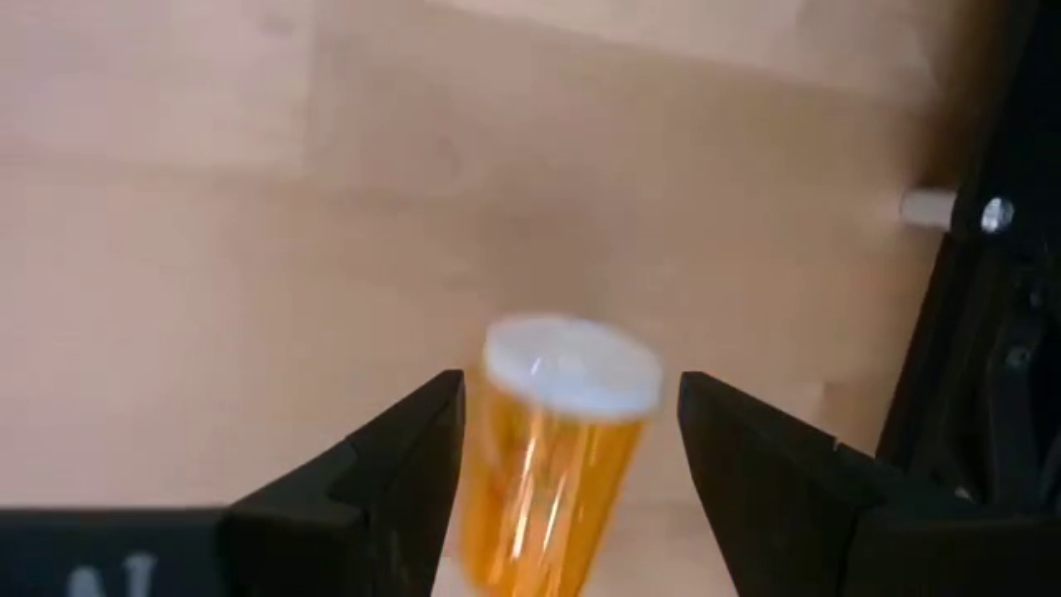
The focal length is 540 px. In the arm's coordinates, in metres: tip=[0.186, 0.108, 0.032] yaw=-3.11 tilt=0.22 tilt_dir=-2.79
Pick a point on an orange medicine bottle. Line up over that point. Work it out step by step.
Orange medicine bottle: pixel (556, 448)
Spot straight below the gripper: (547, 341)
Offset right in the image: about -0.002 m
Offset up in the image: about -0.019 m
Image right, in the arm's axes = (cos(yaw), sin(yaw)) = (cos(-3.11), sin(-3.11)) = (-1.000, -0.032)
Image up, in the arm's axes = (-sin(yaw), cos(yaw)) = (0.032, -1.000)
Move = offset right * image right + offset up * image up = -0.002 * (-1.000, -0.032) + (-0.019) * (0.032, -1.000) = (0.001, 0.019) m
New position = tip + move = (0.186, 0.108) + (0.001, 0.019) = (0.187, 0.127) m
Distance to move = sqrt(0.001^2 + 0.019^2) = 0.019 m
Lined up before the move (within 0.02 m)? 0.019 < 0.02, so yes
